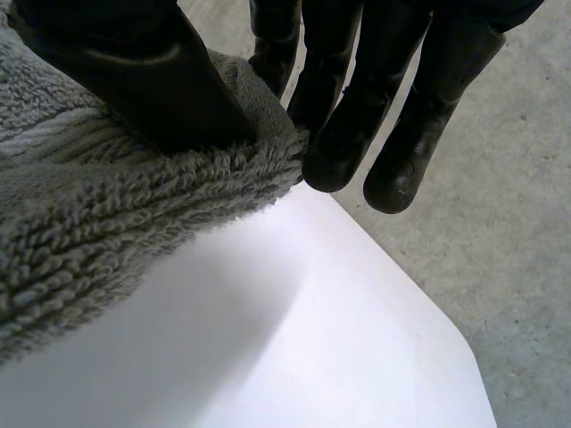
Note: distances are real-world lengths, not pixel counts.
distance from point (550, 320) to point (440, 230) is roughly 189 mm
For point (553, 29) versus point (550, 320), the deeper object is point (550, 320).
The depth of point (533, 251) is 464 mm.
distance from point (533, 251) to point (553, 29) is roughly 273 mm
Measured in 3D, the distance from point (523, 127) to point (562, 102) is 46 mm.
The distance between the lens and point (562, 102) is 420 mm.
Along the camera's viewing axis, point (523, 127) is 438 mm out.
